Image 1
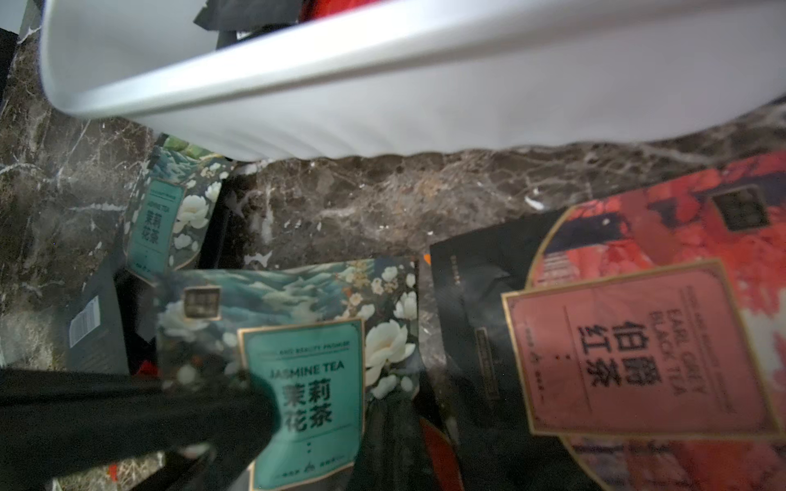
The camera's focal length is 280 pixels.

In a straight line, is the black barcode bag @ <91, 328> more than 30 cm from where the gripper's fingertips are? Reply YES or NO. NO
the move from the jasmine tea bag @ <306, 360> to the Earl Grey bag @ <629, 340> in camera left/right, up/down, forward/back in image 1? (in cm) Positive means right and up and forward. 9.0, 1.0, -1.4
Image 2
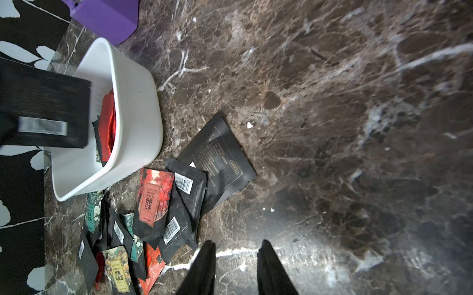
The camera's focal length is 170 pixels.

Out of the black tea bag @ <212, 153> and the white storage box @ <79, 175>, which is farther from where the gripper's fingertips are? white storage box
